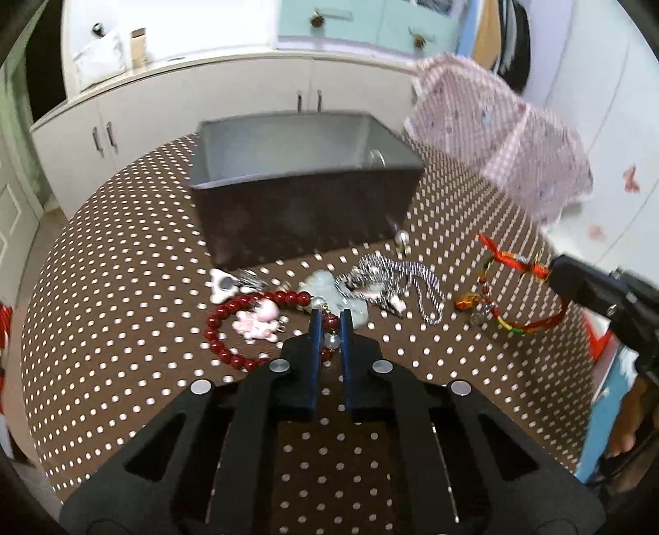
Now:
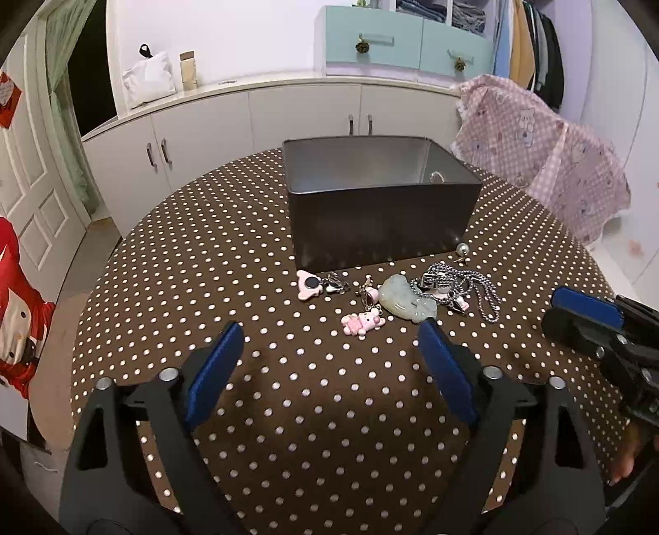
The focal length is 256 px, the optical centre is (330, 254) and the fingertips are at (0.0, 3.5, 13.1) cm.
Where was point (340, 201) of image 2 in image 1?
[256, 192]
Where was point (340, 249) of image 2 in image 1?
[258, 243]
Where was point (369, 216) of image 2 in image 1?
[292, 206]
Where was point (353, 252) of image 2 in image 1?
[274, 245]
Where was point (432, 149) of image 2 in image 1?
[373, 128]
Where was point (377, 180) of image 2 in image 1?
[307, 163]
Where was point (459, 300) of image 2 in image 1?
[393, 300]
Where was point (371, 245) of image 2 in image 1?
[295, 237]
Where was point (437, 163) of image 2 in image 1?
[379, 144]
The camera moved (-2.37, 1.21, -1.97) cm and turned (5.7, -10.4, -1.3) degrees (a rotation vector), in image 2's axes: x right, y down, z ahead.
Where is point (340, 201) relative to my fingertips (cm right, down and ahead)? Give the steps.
Same point in image 1: (256, 192)
Lens distortion: too large to triangulate
Depth ≈ 14.6 cm
Right of the camera = (x - centre x) * depth / focal length = (340 - 330) * 14.6 / 256 = 0.6 cm
Down from the camera = (y - centre y) * depth / focal length = (201 - 254) * 14.6 / 256 = -3.0 cm
From the fingertips = (right, down, depth) - fingertips = (0.6, -3.0, 14.6) - (0.0, 3.5, 13.1) = (0.6, -6.5, 1.5) cm
If I closed now, would that point be between the fingertips? no
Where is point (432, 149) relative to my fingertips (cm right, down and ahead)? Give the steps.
Same point in image 1: (373, 128)
Lens distortion: too large to triangulate
Depth ≈ 21.8 cm
Right of the camera ≈ 9.8 cm
Down from the camera ≈ -10.2 cm
From the fingertips = (right, down, depth) - fingertips = (9.8, -10.2, 21.8) - (0.0, 3.5, 13.1) = (9.8, -13.7, 8.7) cm
If I closed now, would that point be between the fingertips? no
